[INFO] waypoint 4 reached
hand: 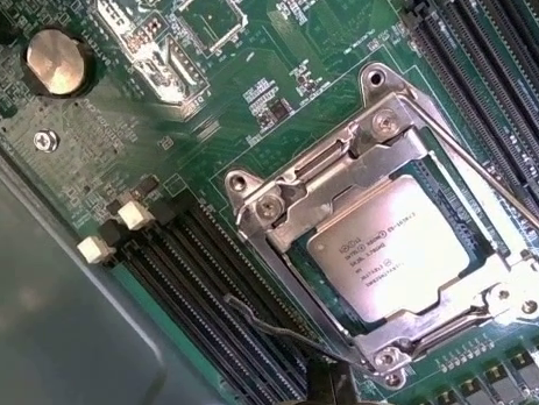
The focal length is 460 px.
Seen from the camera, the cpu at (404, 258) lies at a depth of 149 mm.
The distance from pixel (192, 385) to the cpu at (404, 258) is 97 mm.
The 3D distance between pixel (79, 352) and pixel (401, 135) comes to 123 mm.
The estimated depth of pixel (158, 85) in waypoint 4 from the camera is 156 mm.
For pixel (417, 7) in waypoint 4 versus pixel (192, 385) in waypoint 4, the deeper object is pixel (192, 385) in waypoint 4.
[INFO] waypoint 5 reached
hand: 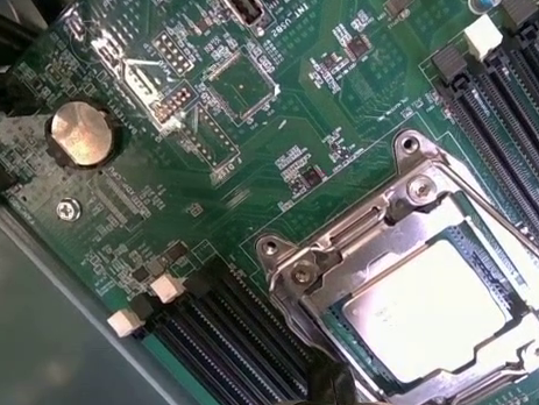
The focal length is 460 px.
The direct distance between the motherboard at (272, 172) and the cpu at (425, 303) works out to 65 mm.
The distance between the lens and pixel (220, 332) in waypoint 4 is 173 mm.
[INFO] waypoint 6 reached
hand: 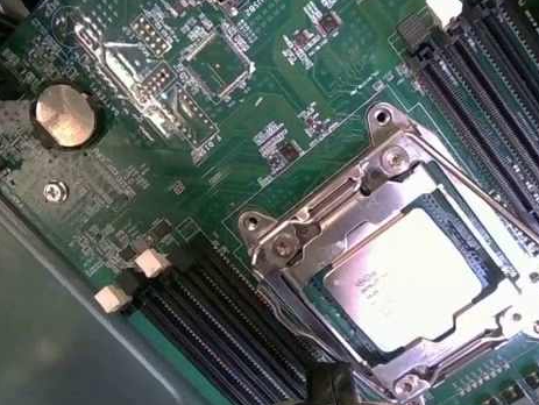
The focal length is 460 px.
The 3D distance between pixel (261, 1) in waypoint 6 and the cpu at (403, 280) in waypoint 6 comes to 100 mm.
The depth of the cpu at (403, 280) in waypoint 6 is 151 mm.
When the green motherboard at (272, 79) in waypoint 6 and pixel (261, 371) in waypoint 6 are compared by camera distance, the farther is pixel (261, 371) in waypoint 6.
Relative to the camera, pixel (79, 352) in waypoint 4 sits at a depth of 147 mm.
